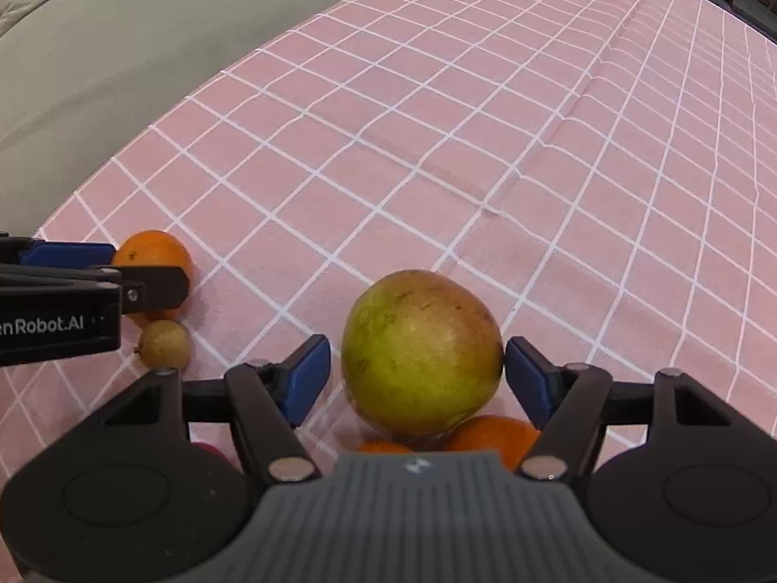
The large green-yellow fruit @ (423, 352) is roughly 54 mm across.
Checking the large green-yellow fruit @ (423, 352) against the small brown fruit @ (166, 343), the farther from the camera turns out to be the small brown fruit.
As the crow flies, the large green-yellow fruit @ (423, 352) to the small brown fruit @ (166, 343) is 125 mm.
